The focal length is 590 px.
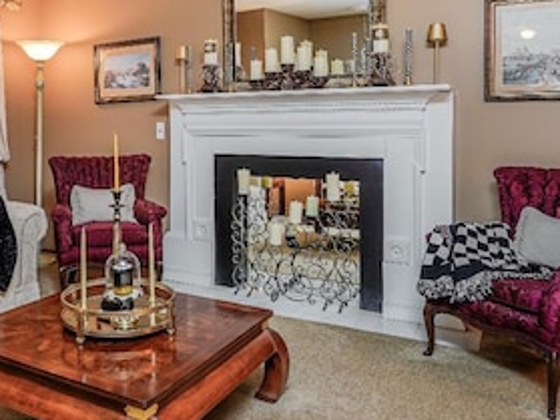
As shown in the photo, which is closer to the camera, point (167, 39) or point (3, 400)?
point (3, 400)

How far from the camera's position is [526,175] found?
3.44 metres

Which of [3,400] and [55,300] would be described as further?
[55,300]

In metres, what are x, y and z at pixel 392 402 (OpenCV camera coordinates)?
(0.44, 0.79, 2.79)

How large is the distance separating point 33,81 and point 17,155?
2.25 ft

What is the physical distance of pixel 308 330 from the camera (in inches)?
142

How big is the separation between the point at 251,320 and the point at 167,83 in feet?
8.42

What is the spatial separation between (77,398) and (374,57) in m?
2.75

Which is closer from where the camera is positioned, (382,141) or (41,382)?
(41,382)

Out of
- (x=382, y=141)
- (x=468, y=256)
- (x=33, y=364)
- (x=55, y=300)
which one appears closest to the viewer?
(x=33, y=364)

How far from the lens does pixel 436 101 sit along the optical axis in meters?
3.73

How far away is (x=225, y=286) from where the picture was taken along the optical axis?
4.35m

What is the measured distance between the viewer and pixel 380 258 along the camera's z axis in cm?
397

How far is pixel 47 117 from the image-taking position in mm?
4954

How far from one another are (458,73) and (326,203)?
1.14 meters

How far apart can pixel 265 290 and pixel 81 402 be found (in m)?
2.43

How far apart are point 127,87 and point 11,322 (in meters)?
2.72

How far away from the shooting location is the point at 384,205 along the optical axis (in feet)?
12.9

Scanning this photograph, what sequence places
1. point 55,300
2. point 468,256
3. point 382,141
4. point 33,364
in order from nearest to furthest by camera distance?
point 33,364 → point 55,300 → point 468,256 → point 382,141

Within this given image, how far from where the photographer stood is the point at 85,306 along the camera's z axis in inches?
88.0

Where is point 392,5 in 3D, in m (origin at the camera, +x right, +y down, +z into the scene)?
(0.69, -1.30, 3.84)

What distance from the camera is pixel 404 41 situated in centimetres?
385

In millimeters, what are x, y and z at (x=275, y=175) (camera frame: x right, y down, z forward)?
(-51, -247, 4204)
